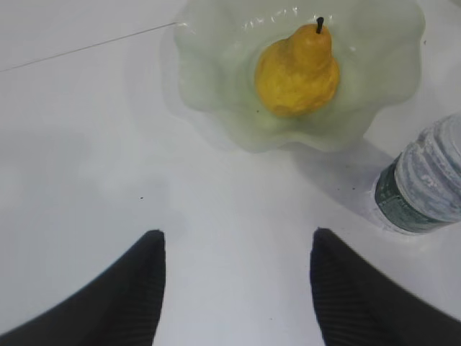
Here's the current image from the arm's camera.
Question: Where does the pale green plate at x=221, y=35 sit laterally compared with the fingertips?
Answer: Left: 0.014 meters

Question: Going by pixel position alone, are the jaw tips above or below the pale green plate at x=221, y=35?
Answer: Below

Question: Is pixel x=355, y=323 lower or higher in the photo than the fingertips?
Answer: Lower

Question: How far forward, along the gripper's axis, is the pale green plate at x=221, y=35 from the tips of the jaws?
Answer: 0.284 meters

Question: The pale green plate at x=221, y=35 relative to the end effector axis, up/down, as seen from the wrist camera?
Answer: Up: 0.063 meters

